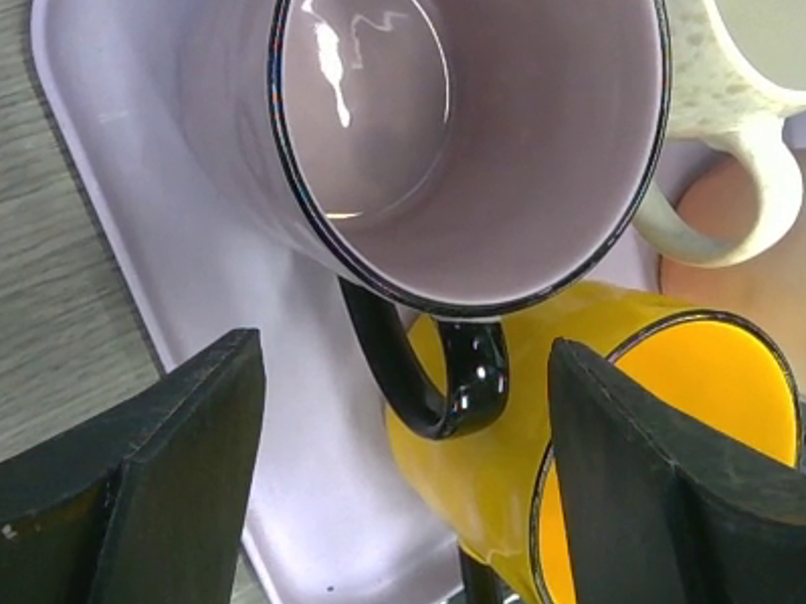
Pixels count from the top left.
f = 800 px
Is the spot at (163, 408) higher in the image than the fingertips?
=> No
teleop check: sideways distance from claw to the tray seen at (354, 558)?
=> Left: 17 millimeters
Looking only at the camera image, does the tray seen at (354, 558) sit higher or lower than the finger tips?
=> Lower
